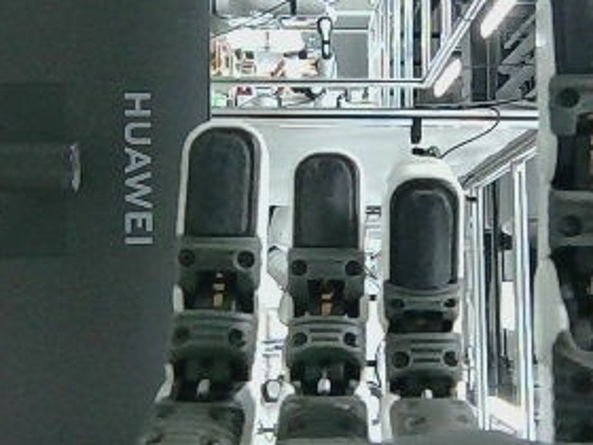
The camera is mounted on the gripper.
<question>Give me the depth of the surface at (x=113, y=393). In cm, please. Reply in plain English.</question>
<answer>The depth is 68.9 cm.</answer>
<question>Depth estimate for the surface at (x=447, y=308), please. In cm, please. Reply in plain English.</question>
<answer>Maybe 21.5 cm.</answer>
<question>Can you tell how far the surface at (x=346, y=236) is from the camera? In cm, please. Reply in plain English.</question>
<answer>The depth is 23.6 cm.</answer>
<question>What depth does the camera see the surface at (x=5, y=405) at? In cm, please. Reply in plain English.</question>
<answer>Roughly 69.2 cm.</answer>
